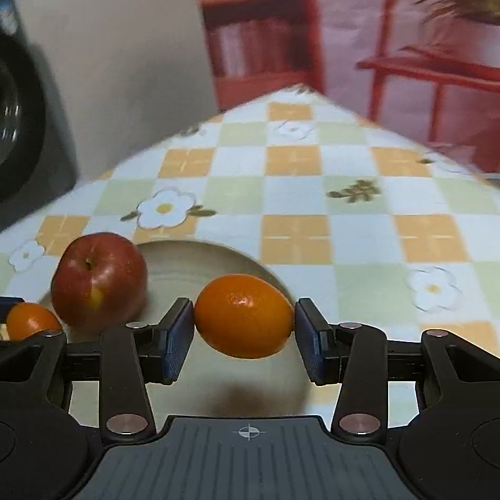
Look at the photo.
[request] Range to the dark red apple at (98, 286)? Round it.
[reply] 0.23 meters
[request] Range to the orange at (243, 317)? Round it.
[reply] 0.14 meters
[request] Range to the beige plate at (213, 384)? Round it.
[reply] 0.22 meters
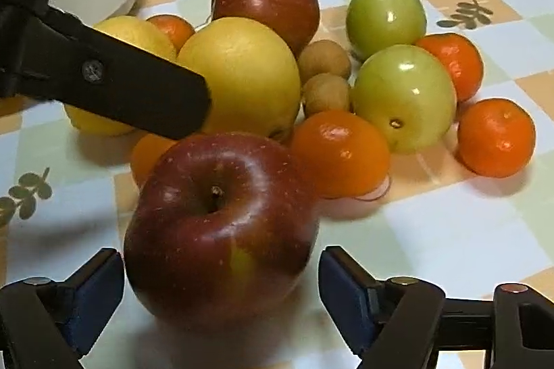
[request] Range to the orange at (498, 134)? Round it.
[reply] 0.19 meters
[request] Range to the green fruit at (404, 91)? Round it.
[reply] 0.20 meters
[request] Range to the dark red apple at (223, 228)? Round it.
[reply] 0.12 meters
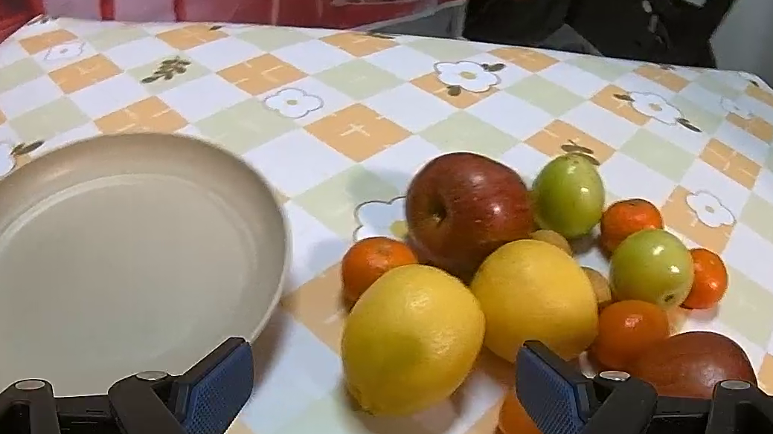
[request] Range to the beige plate at (119, 253)? Round it.
[reply] 0.28 meters
[request] Range to the green fruit at (652, 264)? Round it.
[reply] 0.26 meters
[request] Range to the red apple at (466, 203)? Round it.
[reply] 0.27 meters
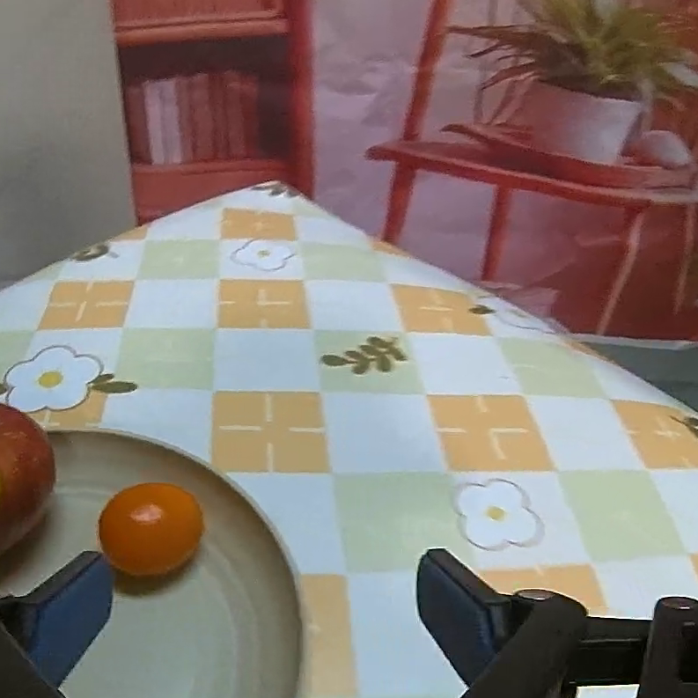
[request] Range to the beige plate at (199, 648)? Round it.
[reply] 0.23 meters
[request] Range to the orange at (150, 525)? Round it.
[reply] 0.24 meters
